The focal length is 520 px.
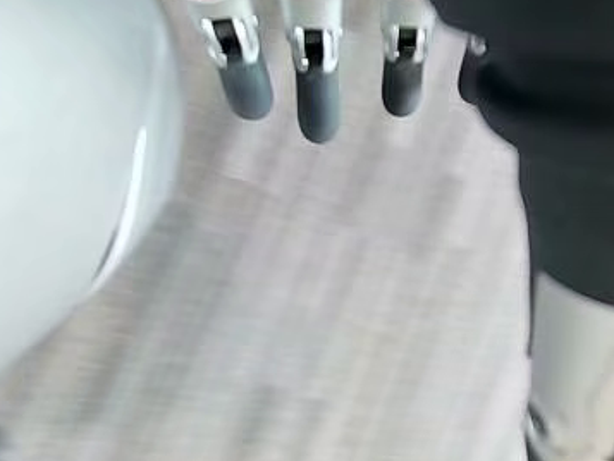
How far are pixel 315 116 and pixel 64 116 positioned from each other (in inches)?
3.13

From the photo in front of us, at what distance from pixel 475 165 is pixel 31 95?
63.4 centimetres

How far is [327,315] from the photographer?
25.36 inches

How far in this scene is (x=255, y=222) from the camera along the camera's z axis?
61.1 cm

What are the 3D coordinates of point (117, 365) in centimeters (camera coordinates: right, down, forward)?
(-19.3, 13.9, 56.7)

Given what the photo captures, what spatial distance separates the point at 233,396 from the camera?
1.994ft

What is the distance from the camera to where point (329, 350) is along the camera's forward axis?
0.647 m

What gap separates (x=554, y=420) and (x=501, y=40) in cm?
6.7

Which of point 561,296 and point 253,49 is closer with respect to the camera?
point 561,296

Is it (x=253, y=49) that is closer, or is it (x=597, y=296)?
(x=597, y=296)

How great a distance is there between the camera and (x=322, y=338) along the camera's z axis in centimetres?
64.2

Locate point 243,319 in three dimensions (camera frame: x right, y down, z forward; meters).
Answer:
(-0.071, 0.101, 0.609)

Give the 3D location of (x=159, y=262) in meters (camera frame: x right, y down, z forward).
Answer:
(-0.156, 0.034, 0.578)

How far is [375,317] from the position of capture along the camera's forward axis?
66.6 cm

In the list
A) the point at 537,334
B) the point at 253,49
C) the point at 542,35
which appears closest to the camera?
the point at 542,35

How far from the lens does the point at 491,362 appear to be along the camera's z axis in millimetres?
727

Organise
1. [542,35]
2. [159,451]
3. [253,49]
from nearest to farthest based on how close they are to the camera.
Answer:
1. [542,35]
2. [253,49]
3. [159,451]

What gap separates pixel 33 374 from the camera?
0.542m

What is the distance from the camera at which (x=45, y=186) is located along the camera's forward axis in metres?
0.172

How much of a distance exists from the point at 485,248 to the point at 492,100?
0.689 meters

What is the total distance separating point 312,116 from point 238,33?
0.052 metres

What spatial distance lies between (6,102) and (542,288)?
149 mm

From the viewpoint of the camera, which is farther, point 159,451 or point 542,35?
point 159,451
